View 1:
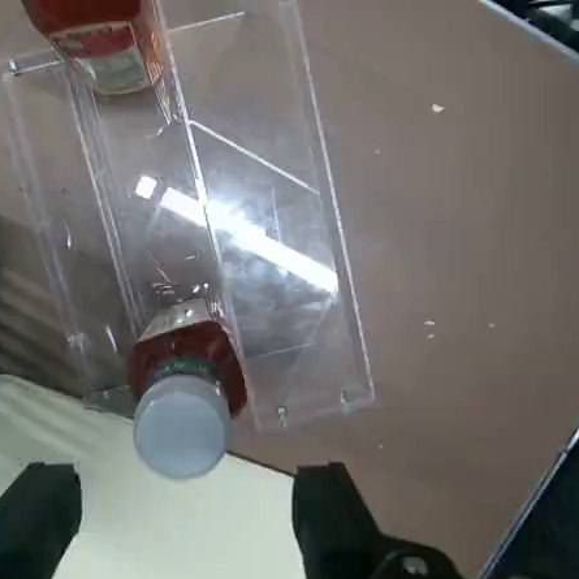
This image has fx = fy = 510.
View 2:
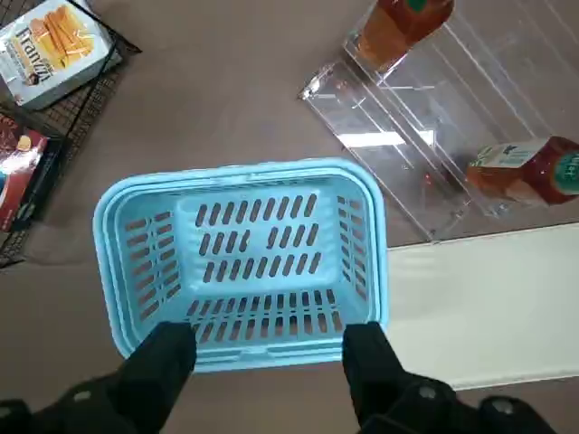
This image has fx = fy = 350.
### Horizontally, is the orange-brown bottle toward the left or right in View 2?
right

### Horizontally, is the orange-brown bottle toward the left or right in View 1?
left

